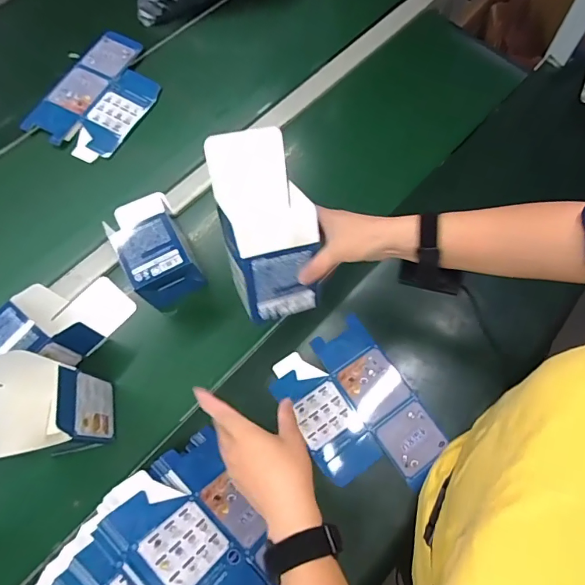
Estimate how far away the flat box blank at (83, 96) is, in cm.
74.4
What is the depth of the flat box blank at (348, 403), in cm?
59.1
